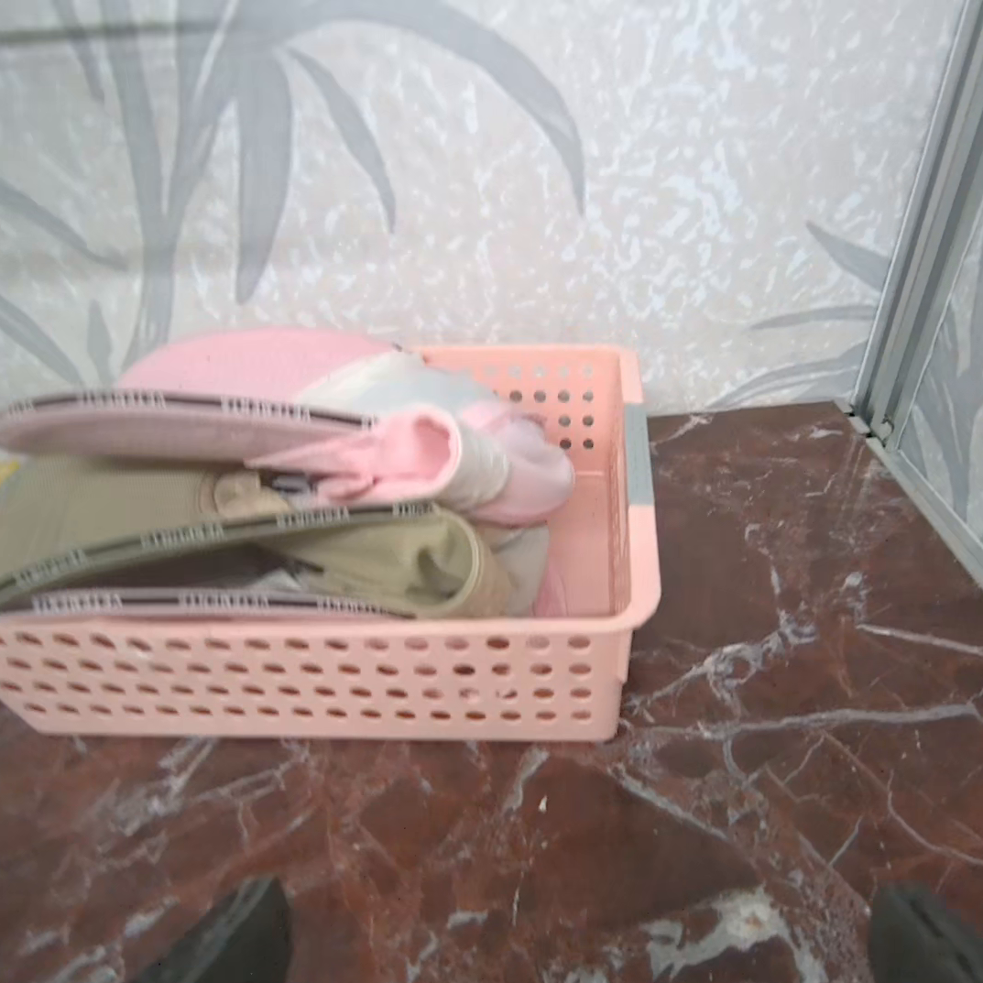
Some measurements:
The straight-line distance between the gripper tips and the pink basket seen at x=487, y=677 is 15.1 centimeters.
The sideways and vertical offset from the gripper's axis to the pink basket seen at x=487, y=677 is 3.6 centimeters left and 6.0 centimeters down.
